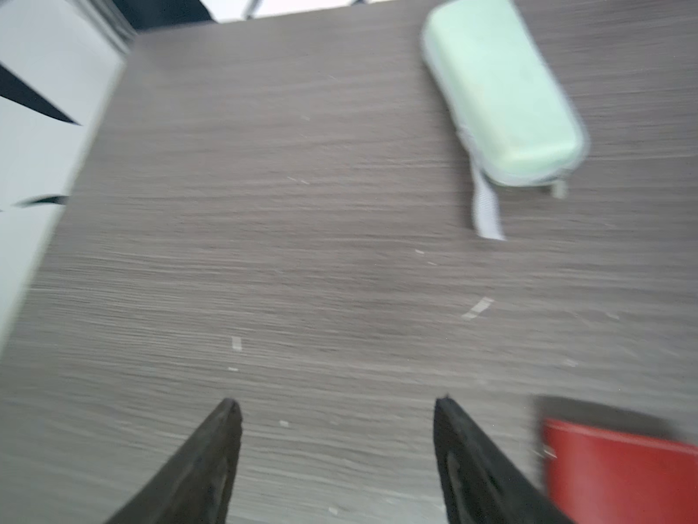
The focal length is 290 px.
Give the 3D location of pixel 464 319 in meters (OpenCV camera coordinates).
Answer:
(0.078, 0.037, 0.210)

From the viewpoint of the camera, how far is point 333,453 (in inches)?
7.49

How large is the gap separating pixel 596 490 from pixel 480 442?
0.154m

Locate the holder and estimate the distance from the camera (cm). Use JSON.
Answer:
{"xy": [630, 476], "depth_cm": 17.1}

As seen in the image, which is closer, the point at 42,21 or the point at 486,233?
the point at 486,233

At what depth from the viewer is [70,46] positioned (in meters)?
0.371

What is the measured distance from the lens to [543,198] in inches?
9.20

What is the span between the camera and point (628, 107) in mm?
253

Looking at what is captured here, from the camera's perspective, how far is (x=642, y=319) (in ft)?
0.654

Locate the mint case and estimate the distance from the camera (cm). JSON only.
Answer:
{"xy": [504, 91], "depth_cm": 22.0}

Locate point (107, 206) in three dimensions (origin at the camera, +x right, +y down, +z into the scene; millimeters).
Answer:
(-255, -55, 288)

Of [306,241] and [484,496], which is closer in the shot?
[484,496]

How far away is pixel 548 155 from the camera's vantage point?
0.663 ft

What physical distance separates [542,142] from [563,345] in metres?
0.125

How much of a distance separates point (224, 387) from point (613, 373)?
25.3 cm

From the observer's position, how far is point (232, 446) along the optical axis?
89 millimetres

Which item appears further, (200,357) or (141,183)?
(141,183)

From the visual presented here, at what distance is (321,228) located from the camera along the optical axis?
9.71 inches

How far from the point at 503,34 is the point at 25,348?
0.477 metres
